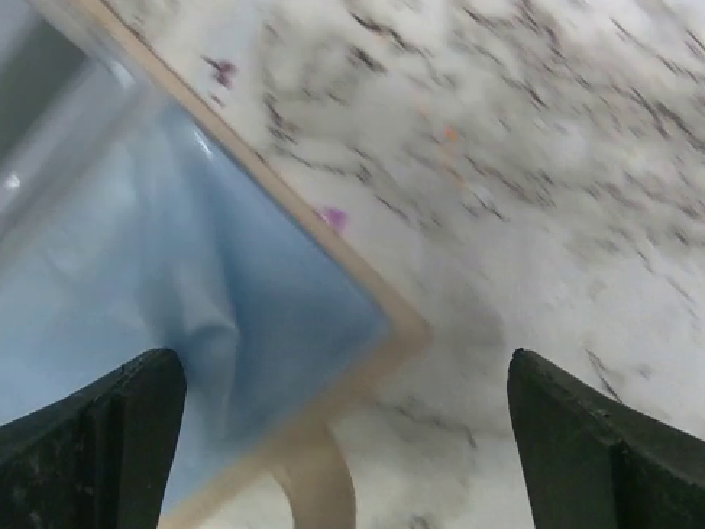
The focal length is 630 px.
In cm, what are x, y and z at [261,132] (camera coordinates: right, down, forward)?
(-2.0, -2.9, 13.9)

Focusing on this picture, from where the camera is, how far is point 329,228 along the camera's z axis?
147 mm

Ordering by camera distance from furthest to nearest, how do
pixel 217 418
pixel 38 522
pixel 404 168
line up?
1. pixel 217 418
2. pixel 404 168
3. pixel 38 522

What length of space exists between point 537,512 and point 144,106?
0.12m

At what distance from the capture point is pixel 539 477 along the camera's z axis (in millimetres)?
120

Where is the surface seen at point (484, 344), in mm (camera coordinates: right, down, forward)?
(33, 20, 157)

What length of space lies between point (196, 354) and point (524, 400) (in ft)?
0.27

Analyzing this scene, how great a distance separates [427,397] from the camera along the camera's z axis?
163 millimetres

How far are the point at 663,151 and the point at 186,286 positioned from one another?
0.374ft

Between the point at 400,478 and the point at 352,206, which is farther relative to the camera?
the point at 400,478

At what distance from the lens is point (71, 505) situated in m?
0.09

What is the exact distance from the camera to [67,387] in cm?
16.7

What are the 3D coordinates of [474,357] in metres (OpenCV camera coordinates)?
(0.031, 0.024, 0.158)

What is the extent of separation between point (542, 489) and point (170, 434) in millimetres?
80

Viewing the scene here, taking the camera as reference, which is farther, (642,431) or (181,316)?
(181,316)

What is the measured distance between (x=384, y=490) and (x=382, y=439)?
0.02 metres

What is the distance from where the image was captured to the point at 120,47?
0.437 feet

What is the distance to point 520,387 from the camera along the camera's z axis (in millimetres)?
135

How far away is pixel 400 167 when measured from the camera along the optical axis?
0.461ft

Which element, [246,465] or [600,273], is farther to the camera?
[246,465]

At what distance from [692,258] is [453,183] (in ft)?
0.20

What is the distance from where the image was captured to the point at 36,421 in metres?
0.10

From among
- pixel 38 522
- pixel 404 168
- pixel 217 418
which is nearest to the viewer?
pixel 38 522
